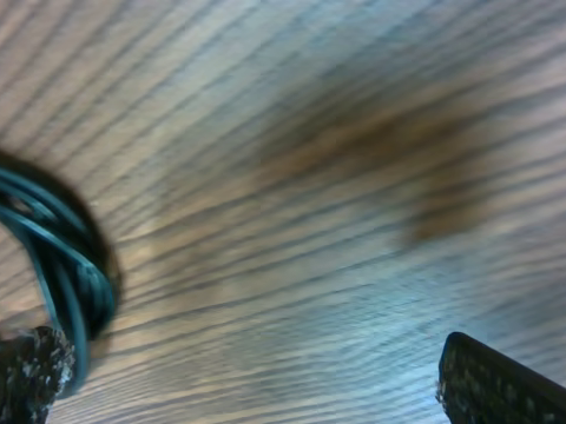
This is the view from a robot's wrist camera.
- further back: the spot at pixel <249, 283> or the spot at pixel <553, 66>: the spot at pixel <249, 283>
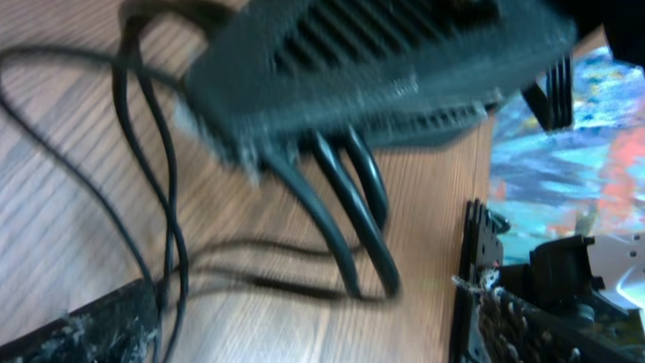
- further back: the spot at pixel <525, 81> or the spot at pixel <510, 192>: the spot at pixel <510, 192>
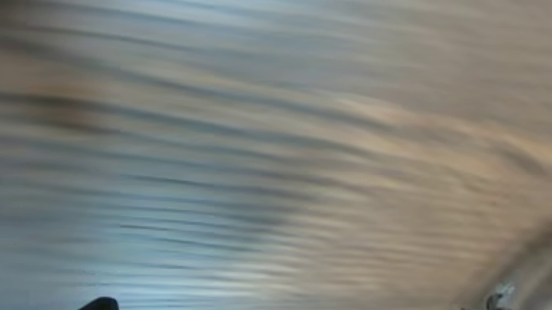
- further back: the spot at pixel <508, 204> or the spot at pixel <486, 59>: the spot at pixel <508, 204>
